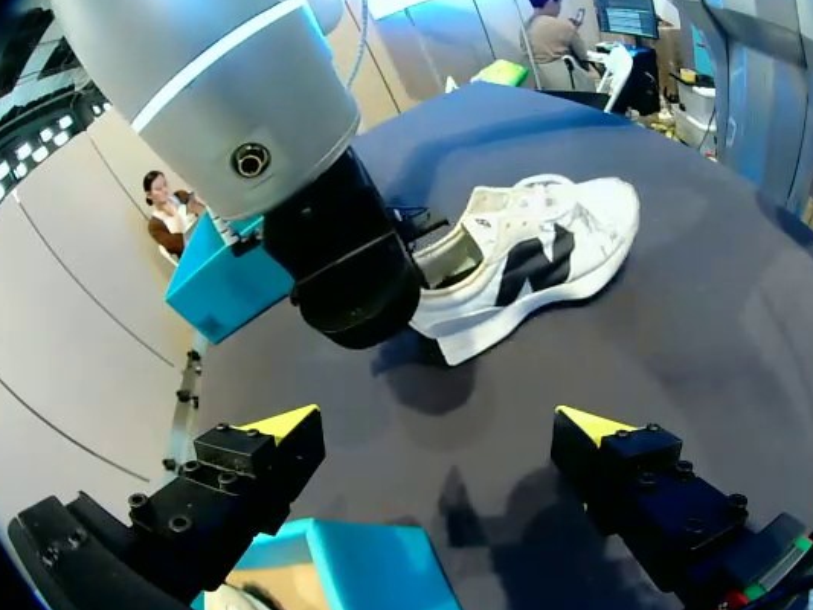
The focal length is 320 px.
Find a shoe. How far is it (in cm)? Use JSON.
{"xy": [531, 244], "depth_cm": 28.2}
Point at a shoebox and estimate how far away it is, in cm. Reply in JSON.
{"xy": [220, 288], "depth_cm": 44.2}
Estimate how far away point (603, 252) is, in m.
0.285
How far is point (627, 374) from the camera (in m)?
0.251
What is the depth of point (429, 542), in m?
0.213
